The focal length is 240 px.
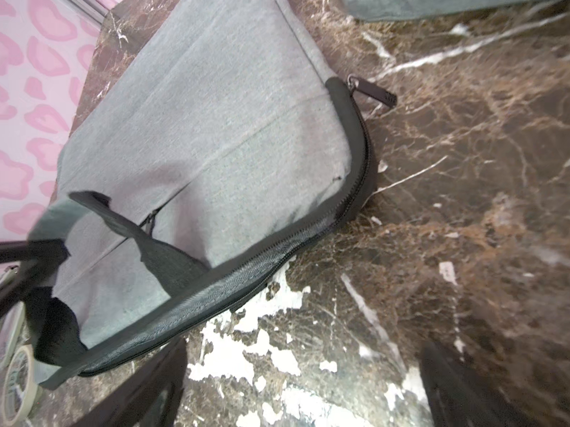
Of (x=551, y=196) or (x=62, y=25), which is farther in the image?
(x=62, y=25)

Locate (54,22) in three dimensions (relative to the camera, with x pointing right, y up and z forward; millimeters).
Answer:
(-473, 369, 530)

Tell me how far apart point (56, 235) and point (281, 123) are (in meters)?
0.176

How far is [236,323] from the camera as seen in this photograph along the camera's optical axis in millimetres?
188

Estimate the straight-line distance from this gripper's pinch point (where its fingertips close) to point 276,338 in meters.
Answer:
0.079

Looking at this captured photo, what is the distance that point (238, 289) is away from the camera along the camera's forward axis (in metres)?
0.163

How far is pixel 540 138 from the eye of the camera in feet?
0.361

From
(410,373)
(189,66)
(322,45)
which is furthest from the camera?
(189,66)

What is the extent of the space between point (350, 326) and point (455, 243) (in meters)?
0.074

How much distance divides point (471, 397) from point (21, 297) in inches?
9.91

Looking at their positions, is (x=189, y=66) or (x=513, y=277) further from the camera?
(x=189, y=66)

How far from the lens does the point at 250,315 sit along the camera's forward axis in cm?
18.2

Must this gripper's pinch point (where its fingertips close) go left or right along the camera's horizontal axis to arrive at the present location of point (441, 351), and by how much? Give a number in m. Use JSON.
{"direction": "right", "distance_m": 0.047}

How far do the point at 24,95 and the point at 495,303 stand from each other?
2.508 feet

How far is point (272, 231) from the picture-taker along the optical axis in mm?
146

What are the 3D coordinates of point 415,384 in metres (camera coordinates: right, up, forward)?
(0.068, -0.083, 0.119)

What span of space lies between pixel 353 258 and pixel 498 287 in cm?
7.3

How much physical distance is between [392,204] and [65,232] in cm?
22.7

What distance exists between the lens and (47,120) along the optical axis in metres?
0.529

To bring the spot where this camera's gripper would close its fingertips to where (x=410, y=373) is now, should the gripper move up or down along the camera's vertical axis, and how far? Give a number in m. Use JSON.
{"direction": "down", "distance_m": 0.027}

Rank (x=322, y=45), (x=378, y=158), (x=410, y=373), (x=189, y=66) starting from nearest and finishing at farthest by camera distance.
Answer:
(x=410, y=373), (x=378, y=158), (x=322, y=45), (x=189, y=66)

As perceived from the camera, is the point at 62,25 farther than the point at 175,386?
Yes

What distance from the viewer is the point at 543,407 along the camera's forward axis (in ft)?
0.305

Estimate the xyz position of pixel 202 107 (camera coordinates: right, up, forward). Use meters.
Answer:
(-0.065, 0.079, 0.195)

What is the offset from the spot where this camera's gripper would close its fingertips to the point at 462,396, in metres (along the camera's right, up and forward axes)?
(0.046, 0.000, -0.027)

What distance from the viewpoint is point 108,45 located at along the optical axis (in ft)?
1.578

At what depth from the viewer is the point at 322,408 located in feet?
0.464
